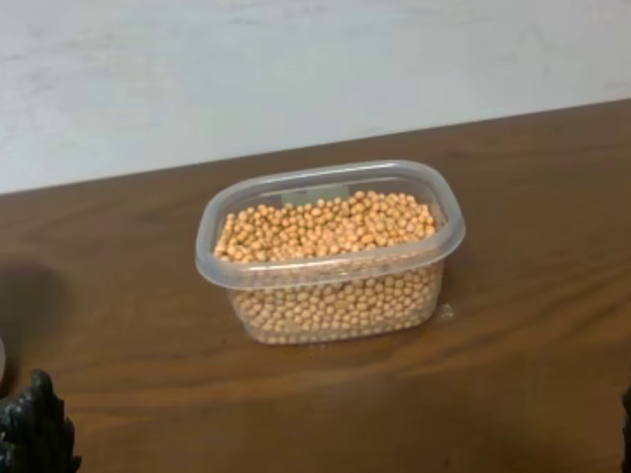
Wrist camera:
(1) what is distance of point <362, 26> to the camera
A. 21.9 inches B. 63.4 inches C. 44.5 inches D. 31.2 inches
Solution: A.
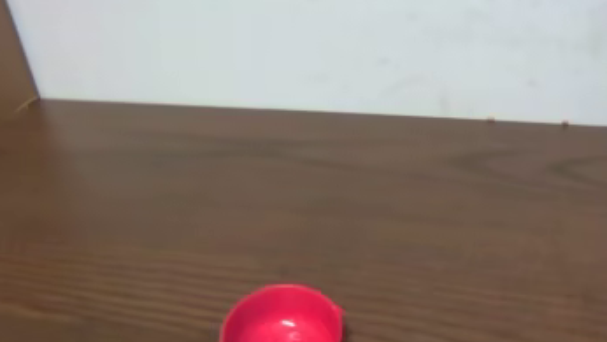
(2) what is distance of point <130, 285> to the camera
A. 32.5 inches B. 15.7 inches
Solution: B.
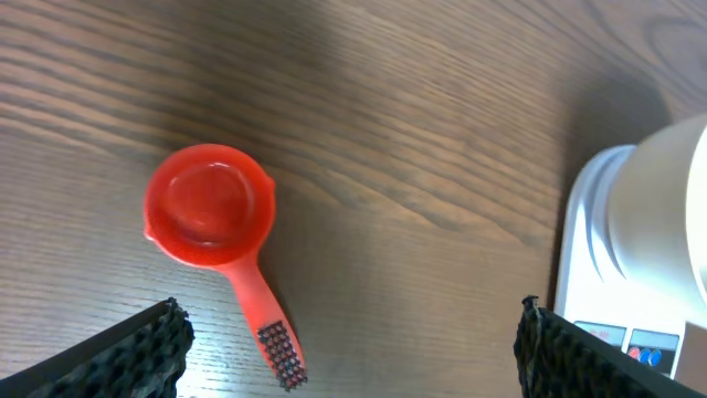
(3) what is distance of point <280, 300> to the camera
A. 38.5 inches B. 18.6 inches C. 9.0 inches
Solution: C.
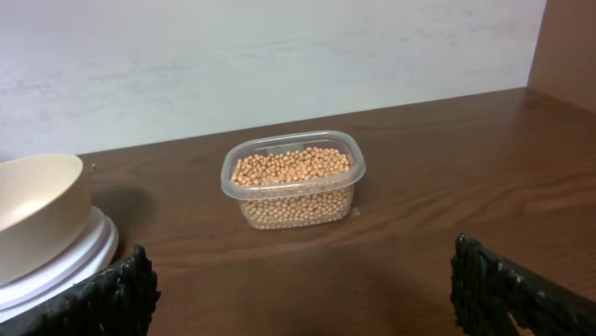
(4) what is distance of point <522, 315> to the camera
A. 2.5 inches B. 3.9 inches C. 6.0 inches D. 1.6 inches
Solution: A.
